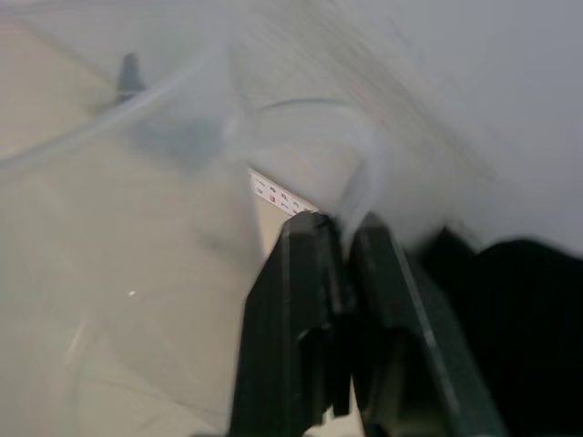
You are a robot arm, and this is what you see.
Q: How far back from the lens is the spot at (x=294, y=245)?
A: 7.0cm
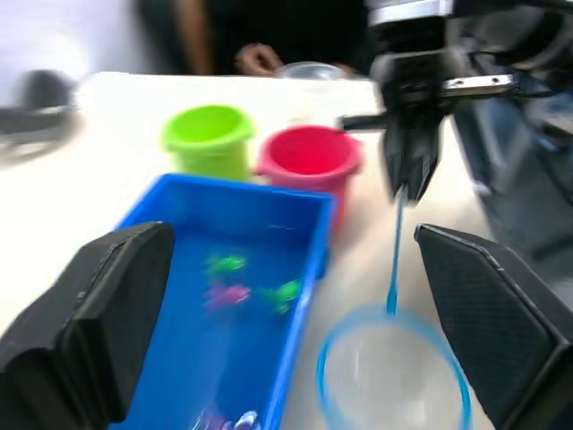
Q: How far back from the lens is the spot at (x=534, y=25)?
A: 29.3cm
